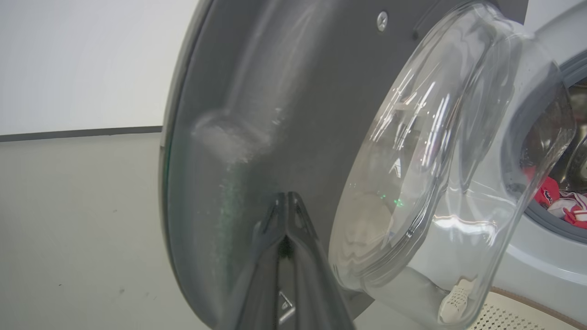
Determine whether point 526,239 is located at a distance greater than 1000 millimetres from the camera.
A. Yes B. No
B. No
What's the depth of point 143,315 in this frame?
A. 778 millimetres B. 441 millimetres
B. 441 millimetres
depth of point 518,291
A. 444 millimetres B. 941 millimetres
A. 444 millimetres
